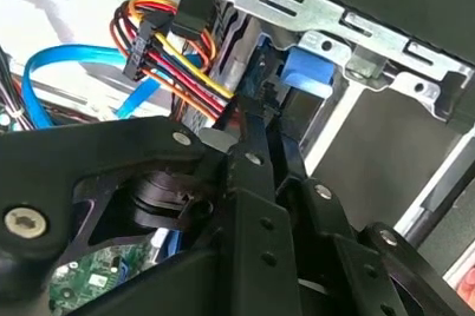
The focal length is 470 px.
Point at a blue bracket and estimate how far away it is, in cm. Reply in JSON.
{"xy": [306, 71], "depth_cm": 15.1}
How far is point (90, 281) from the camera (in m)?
0.38
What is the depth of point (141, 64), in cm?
15.8
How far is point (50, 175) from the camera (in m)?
0.08
